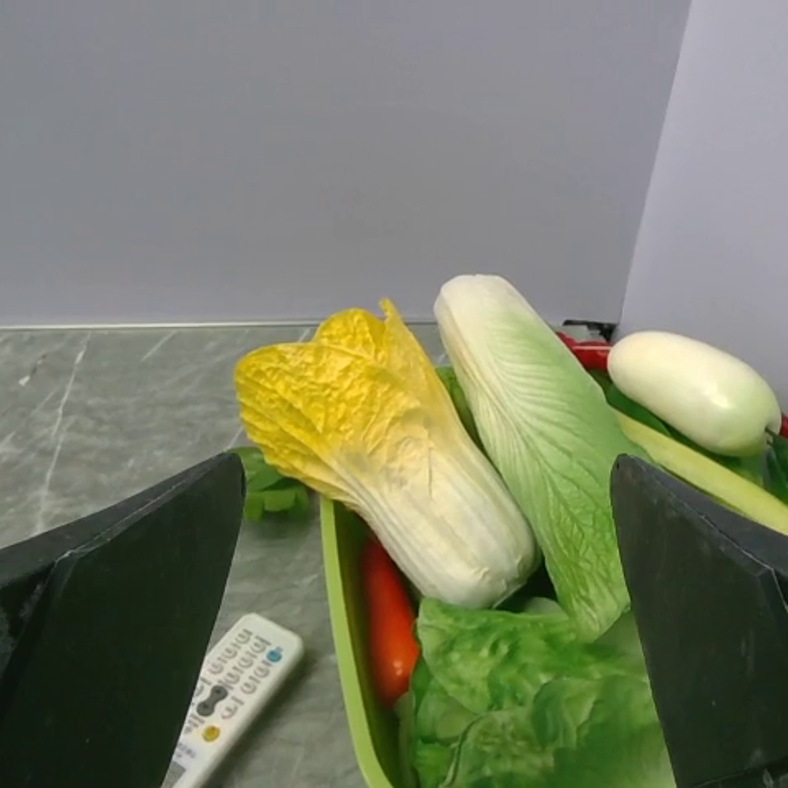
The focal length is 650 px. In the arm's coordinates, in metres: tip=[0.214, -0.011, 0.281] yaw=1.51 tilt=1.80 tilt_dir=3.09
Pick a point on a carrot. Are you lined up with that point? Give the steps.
Carrot: at (388, 621)
Going straight down, the gripper lands: below the picture
Error right in the picture ≈ -0.026 m
Error up in the picture ≈ 0.116 m
Picture right, in the arm's axes = (cos(yaw), sin(yaw)) = (cos(1.51), sin(1.51)) = (0.061, 0.998)
Picture up, in the arm's axes = (-sin(yaw), cos(yaw)) = (-0.998, 0.061)
Move = error right × picture right + error up × picture up = -0.026 × (0.061, 0.998) + 0.116 × (-0.998, 0.061) = (-0.117, -0.019) m
Goal = tip + move = (0.214, -0.011) + (-0.117, -0.019) = (0.097, -0.030) m
Distance to move = √((-0.117)² + (-0.019)²) = 0.119 m
Lined up (within 0.02 m)? 0.119 ≥ 0.02, so no
